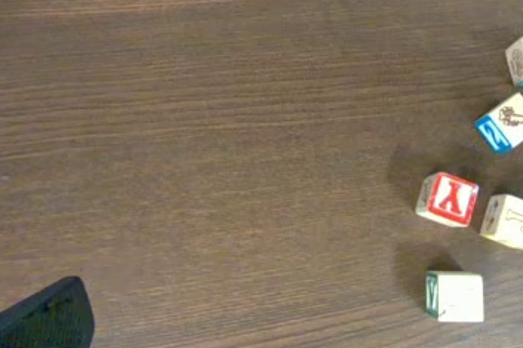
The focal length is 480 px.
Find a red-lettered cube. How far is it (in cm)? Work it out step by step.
Position in the image: (449, 191)
Opposite edges: (420, 191), (473, 207)
Apparent size = √((473 − 420)² + (207 − 191)²) = 55 px
True size ≈ 3.7 cm
Depth = focal length × true size ÷ apparent size = 480 × 3.7 ÷ 55 = 32.3 cm
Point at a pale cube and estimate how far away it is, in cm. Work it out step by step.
Position in the image: (452, 286)
Opposite edges: (454, 271), (454, 322)
Apparent size = 322 − 271 = 51 px
True size ≈ 3.2 cm
Depth = focal length × true size ÷ apparent size = 480 × 3.2 ÷ 51 = 30.1 cm
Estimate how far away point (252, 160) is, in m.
0.358
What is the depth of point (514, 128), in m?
0.347
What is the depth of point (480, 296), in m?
0.319
